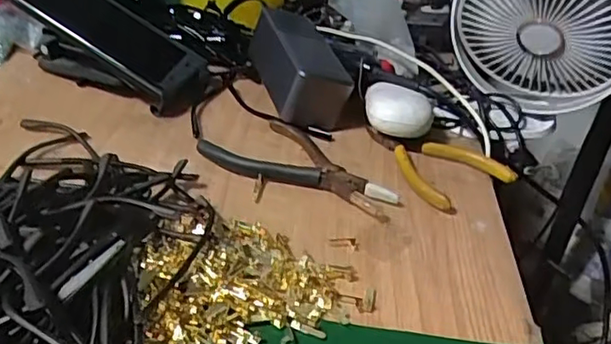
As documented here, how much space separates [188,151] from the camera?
46.1cm

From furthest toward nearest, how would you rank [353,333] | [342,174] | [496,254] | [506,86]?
1. [506,86]
2. [342,174]
3. [496,254]
4. [353,333]

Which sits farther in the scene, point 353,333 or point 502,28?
point 502,28

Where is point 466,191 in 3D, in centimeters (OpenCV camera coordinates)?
(12.3, 1.5, 45.8)

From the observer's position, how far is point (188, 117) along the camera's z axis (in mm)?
509

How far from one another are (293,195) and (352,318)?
0.122 m

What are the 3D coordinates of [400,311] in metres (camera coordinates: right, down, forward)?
(0.054, 0.079, 0.342)

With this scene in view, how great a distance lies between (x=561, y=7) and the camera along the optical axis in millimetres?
478

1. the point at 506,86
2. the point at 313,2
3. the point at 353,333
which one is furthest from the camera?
the point at 313,2

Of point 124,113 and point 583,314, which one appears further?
point 583,314

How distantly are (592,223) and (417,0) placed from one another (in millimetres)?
721

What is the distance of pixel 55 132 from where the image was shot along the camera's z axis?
0.469m

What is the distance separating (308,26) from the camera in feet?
1.861

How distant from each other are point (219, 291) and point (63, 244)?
3.47 inches

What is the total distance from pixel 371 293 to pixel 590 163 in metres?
0.948

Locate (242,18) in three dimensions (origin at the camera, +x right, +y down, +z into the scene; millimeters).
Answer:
(-71, -174, 679)

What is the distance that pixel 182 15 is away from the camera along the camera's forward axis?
25.56 inches

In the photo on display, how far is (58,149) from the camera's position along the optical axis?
447mm

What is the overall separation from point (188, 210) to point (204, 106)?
16.0 centimetres

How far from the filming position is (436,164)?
48.2cm

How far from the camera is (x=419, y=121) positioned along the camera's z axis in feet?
1.561

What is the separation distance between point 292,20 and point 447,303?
0.313 metres
